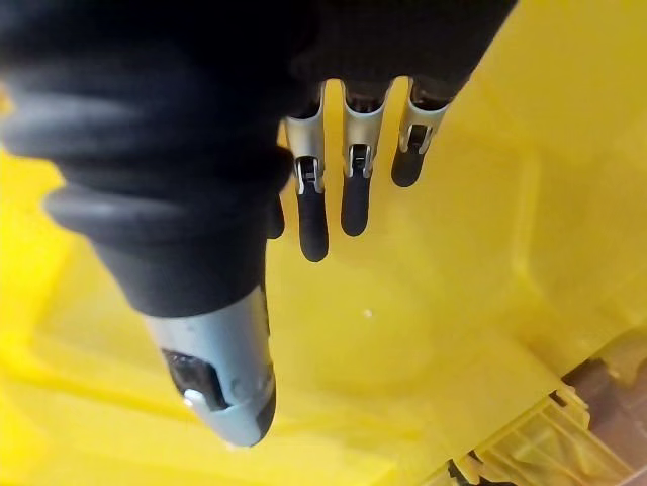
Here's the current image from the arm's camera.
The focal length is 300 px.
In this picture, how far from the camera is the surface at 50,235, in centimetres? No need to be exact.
The camera is 13 cm from the surface at 50,235.
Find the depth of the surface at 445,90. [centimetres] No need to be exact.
The surface at 445,90 sits about 8 cm away.
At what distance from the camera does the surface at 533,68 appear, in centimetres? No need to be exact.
15 cm or so.
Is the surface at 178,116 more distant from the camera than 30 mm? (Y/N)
Y
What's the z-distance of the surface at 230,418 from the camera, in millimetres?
76 mm from the camera.
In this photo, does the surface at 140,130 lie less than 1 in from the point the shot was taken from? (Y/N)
N
